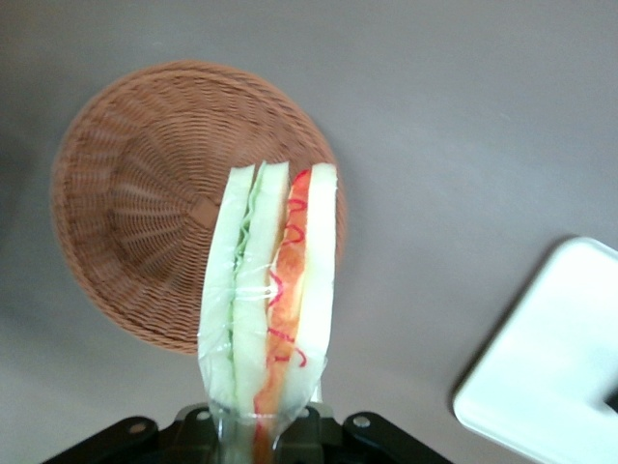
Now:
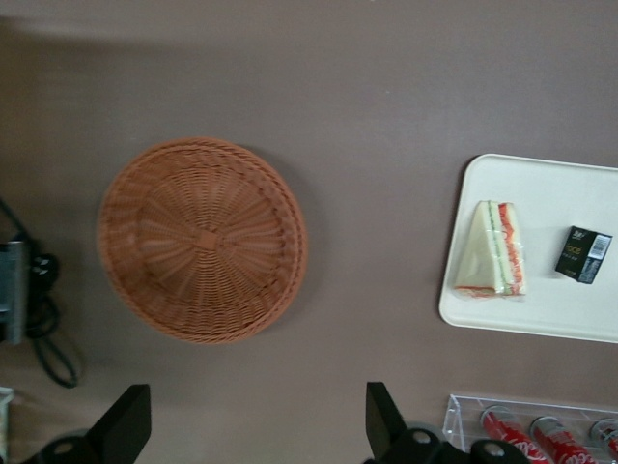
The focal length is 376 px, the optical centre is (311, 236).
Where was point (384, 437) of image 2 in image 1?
on the gripper
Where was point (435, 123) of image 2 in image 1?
[545, 178]
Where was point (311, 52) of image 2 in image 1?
[433, 27]
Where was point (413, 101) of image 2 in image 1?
[531, 140]
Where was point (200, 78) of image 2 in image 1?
[278, 1]
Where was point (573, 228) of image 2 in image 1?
out of view
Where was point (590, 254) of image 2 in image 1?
out of view
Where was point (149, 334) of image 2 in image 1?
[83, 302]
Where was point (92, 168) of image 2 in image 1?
[87, 60]
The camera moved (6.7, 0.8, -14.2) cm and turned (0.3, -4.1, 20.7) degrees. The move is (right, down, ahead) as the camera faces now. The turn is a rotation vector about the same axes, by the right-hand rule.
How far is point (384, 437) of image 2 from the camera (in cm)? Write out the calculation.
Same point in image 1: it moves with the camera, so can't triangulate
Depth ≈ 11.6 cm
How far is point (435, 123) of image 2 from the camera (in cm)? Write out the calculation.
Same point in image 1: (545, 178)
Lens distortion: small
With the camera's turn undone = (545, 178) rotated by (-0.3, 4.1, -20.7) degrees = (546, 90)
Disparity in x = 546 - 435 = 111 px
Pixels from centre = 546 - 311 = 235 px
Depth = (focal length * move right - pixels from centre * move ahead) / disparity = (376 * 6.7 - 235 * (-14.2)) / 111 = (2519.2 - (-3337)) / 111 = 5856.2 / 111 = 52.8 cm
